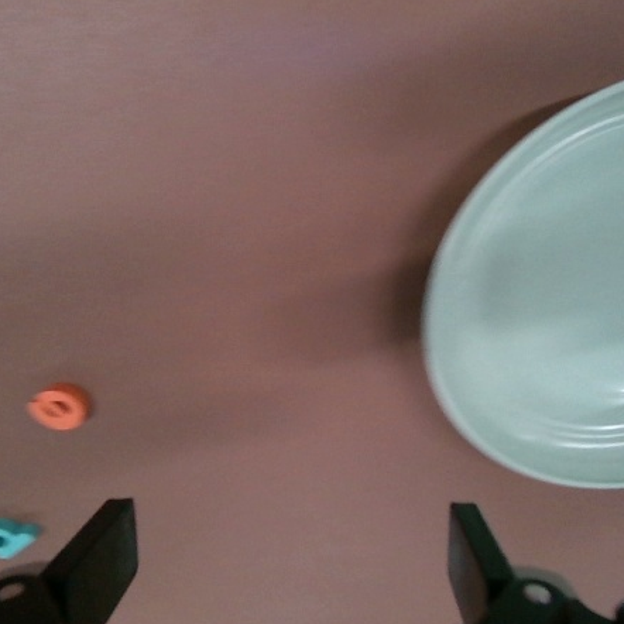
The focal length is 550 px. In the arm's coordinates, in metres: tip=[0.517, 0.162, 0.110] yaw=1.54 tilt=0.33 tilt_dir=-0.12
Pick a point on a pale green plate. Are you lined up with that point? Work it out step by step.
Pale green plate: at (620, 236)
Where the gripper would land: (316, 337)
Gap right in the picture ≈ 0.135 m
Gap up in the picture ≈ 0.053 m
Picture right, in the arm's axes = (cos(yaw), sin(yaw)) = (cos(1.54), sin(1.54)) = (0.031, 1.000)
Picture up, in the arm's axes = (-sin(yaw), cos(yaw)) = (-1.000, 0.031)
Move = gap right × picture right + gap up × picture up = 0.135 × (0.031, 1.000) + 0.053 × (-1.000, 0.031) = (-0.049, 0.137) m
New position = tip + move = (0.517, 0.162) + (-0.049, 0.137) = (0.468, 0.299) m
Distance to move = √((-0.049)² + 0.137²) = 0.145 m
Lined up (within 0.02 m)? 0.145 ≥ 0.02, so no
